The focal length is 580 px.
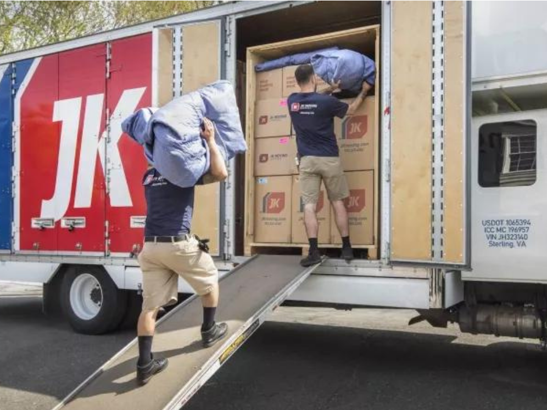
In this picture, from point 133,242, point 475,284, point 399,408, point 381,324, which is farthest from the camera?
point 381,324

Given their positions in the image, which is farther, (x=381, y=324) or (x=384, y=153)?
(x=381, y=324)

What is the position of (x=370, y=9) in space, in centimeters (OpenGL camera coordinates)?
(98, 197, -579)

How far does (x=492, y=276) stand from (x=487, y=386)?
3.05 ft

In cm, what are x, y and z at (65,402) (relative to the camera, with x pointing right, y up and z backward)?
(-141, -134, -394)

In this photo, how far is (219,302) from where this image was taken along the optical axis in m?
4.86

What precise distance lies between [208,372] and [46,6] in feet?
50.5

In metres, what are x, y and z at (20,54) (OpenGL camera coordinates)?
(-3.20, 1.91, -7.36)

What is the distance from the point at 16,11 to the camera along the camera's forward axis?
16232 millimetres

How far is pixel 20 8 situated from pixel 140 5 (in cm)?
331

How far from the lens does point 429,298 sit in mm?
4755

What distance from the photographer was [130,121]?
4053mm

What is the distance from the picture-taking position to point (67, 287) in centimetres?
702

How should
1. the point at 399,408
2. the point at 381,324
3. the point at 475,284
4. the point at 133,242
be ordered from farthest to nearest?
the point at 381,324, the point at 133,242, the point at 475,284, the point at 399,408

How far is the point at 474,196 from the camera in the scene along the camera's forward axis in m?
5.03

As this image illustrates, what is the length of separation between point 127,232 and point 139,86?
1620 mm

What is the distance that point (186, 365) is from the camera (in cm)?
400

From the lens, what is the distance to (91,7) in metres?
17.0

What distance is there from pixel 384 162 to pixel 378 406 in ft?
6.62

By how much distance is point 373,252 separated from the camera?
519 centimetres

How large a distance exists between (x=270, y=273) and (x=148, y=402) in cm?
177

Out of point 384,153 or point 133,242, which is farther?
point 133,242

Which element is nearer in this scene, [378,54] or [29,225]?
[378,54]
